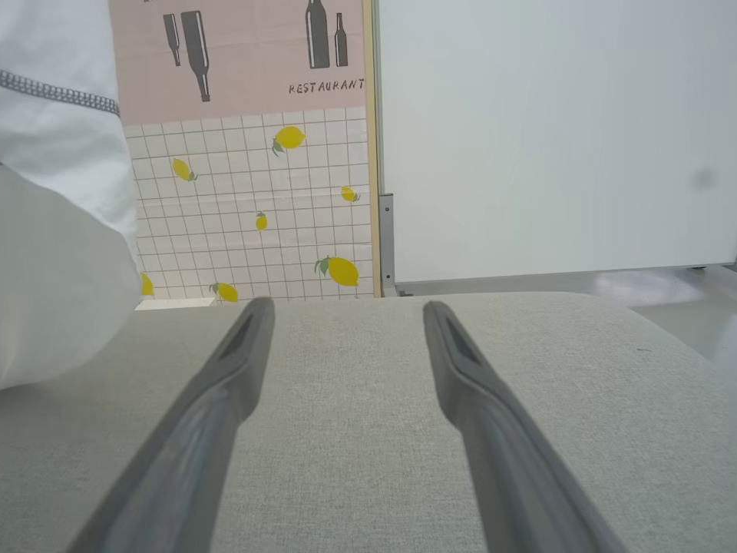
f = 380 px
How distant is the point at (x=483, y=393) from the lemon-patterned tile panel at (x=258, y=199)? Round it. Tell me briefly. Just about 0.94 m.
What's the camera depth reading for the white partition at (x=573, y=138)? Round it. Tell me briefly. Looks like 1.08 m.
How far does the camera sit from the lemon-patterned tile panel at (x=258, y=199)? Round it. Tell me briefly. Depth: 0.94 m.
